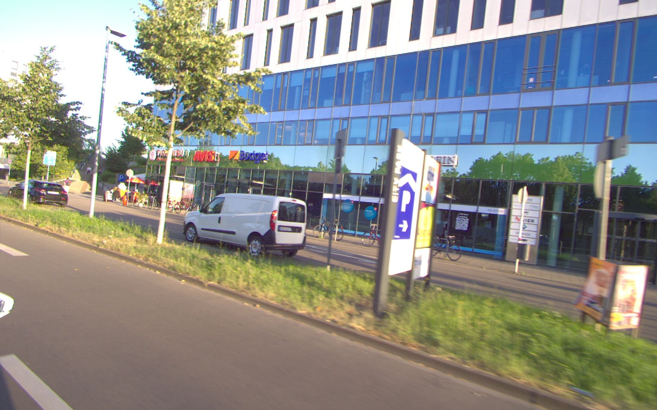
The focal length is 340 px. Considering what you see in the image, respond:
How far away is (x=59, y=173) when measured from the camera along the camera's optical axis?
48.9 m

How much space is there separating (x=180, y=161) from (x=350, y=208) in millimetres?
17708

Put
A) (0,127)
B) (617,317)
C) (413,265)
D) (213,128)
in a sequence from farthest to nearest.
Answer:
(0,127) → (213,128) → (413,265) → (617,317)

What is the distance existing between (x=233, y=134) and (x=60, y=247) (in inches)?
199

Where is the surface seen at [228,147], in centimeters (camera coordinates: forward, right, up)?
(2720, -816, 521)

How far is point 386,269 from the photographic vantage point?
5.29m

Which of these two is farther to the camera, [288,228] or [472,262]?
[472,262]

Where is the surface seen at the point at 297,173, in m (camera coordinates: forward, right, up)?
(23.72, -2.26, 2.77)

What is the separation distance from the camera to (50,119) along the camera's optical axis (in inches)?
582

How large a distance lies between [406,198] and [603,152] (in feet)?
10.3

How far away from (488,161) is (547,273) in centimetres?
598

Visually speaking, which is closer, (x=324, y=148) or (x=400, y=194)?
(x=400, y=194)

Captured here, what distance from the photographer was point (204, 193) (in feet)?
93.1

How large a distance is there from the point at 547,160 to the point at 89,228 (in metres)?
18.5

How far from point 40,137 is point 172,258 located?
560 inches

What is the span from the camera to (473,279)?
1079 cm

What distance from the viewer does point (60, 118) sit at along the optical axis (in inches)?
585

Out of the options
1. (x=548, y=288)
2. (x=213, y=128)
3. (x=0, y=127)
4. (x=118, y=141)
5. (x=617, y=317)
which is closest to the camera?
(x=617, y=317)

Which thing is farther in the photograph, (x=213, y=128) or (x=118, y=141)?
(x=118, y=141)

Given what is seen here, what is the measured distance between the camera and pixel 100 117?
12787 mm

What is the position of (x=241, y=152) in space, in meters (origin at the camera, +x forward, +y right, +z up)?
(25.79, -6.75, 4.54)

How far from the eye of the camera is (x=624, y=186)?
46.4 feet

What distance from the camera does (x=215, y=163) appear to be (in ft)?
91.7
